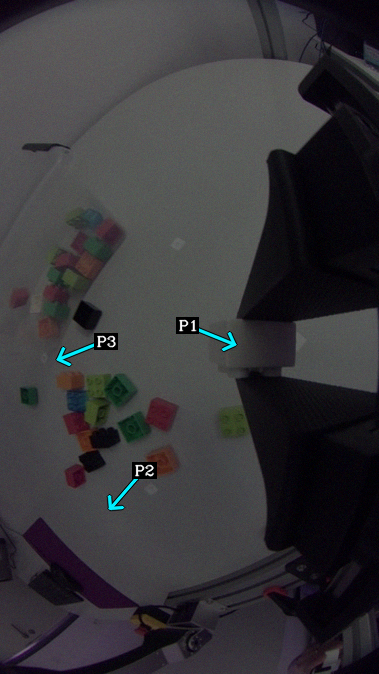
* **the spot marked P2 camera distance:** 33.2 centimetres
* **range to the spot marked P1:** 9.1 centimetres
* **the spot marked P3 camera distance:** 36.5 centimetres
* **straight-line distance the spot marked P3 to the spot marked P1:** 35.3 centimetres
